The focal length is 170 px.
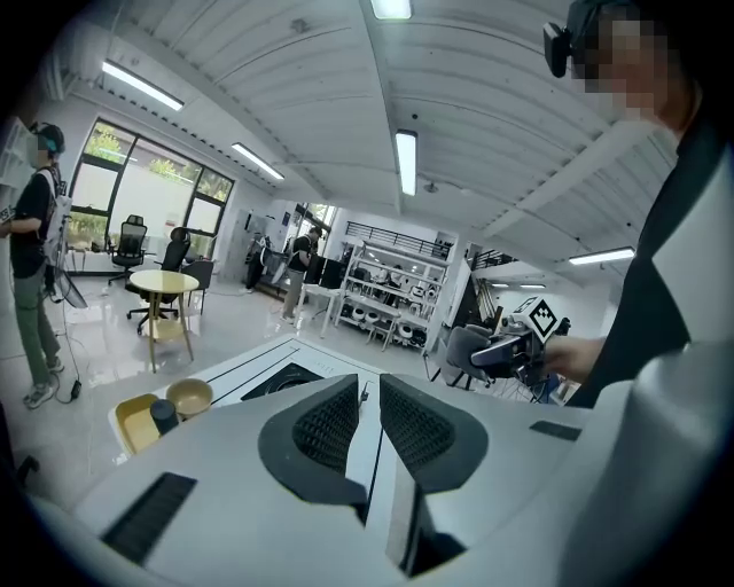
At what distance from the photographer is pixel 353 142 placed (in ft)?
6.799

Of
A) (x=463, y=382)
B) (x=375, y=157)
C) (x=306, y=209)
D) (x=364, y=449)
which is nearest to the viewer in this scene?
(x=364, y=449)

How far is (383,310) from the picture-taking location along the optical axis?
11.925 feet

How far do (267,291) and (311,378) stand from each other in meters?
4.337

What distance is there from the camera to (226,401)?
13.68 inches

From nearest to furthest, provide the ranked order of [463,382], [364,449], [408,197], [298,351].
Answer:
[364,449]
[298,351]
[463,382]
[408,197]

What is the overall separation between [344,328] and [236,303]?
2.251m

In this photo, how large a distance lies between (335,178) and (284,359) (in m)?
3.893

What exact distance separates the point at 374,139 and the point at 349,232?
3.553m

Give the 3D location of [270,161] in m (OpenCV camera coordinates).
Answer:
(-2.158, -2.883, 2.956)

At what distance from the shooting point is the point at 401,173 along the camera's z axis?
204.0 cm

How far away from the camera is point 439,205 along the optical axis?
129.88 inches

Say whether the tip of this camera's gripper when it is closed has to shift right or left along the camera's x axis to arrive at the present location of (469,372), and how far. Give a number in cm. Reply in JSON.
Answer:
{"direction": "right", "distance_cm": 16.5}

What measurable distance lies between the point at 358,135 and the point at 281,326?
10.430 ft

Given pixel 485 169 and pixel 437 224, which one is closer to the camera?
pixel 485 169

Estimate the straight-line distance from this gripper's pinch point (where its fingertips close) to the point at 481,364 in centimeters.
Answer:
23.5

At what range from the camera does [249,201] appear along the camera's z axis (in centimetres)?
397.0

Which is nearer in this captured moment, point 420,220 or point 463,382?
point 463,382

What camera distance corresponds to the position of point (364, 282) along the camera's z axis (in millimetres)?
3792

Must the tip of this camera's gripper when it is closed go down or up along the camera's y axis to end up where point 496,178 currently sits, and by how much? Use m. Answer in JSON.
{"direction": "up", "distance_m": 1.649}

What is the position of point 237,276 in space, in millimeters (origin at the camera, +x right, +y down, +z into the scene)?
(-3500, -412, 3997)

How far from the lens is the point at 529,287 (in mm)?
4413

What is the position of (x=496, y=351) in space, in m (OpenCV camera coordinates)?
(0.210, 0.098, 0.240)

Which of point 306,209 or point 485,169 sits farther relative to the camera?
point 306,209

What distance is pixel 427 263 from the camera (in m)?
4.106

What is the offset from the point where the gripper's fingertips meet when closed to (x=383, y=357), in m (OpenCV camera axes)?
(0.253, 1.078, 2.784)

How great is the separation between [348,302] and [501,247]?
3979 millimetres
